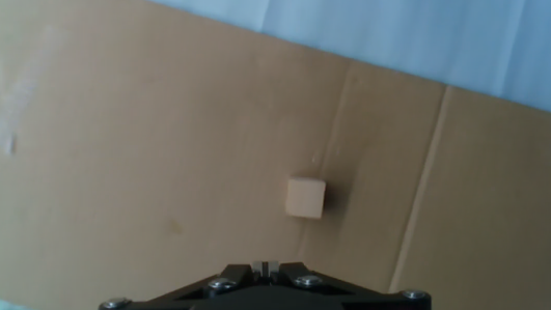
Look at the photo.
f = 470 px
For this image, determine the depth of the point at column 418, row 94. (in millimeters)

about 413 mm

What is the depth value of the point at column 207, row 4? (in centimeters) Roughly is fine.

about 42 cm

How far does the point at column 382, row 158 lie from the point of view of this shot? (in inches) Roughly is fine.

about 16 in

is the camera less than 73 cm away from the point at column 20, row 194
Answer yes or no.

yes

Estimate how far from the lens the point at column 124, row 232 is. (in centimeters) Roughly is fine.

about 42 cm

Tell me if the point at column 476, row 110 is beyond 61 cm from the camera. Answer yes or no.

no

